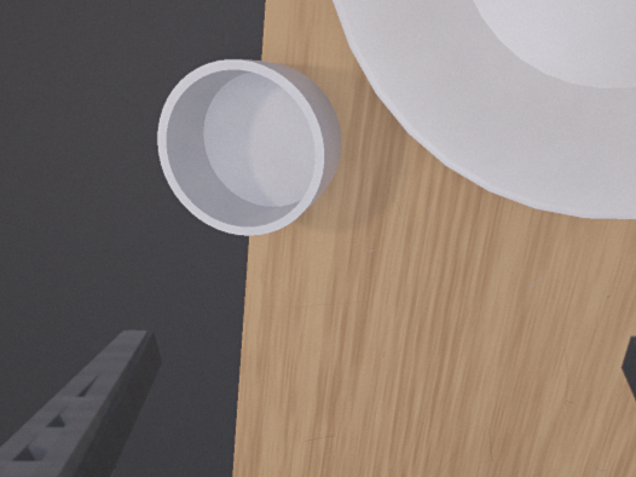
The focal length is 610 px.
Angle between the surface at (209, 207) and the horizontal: 89°
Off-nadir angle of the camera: 22°
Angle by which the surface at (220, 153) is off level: 0°
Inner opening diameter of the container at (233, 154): 57 mm
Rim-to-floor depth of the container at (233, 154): 31 mm
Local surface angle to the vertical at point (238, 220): 2°
